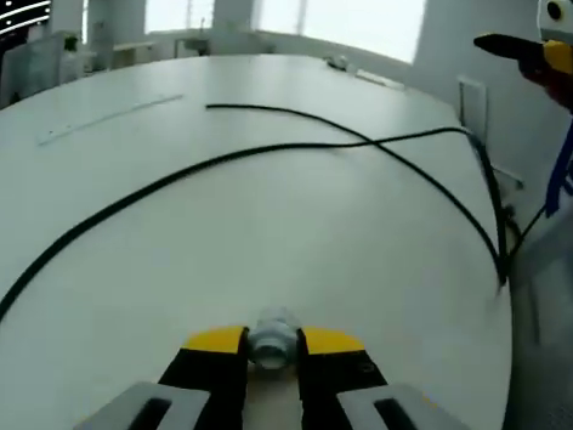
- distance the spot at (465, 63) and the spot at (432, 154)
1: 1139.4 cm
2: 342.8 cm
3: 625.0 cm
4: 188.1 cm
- 4: 188.1 cm
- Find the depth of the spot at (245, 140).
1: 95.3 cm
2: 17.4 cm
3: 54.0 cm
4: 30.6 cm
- 4: 30.6 cm
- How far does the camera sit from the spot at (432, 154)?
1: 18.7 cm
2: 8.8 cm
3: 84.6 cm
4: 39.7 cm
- 4: 39.7 cm
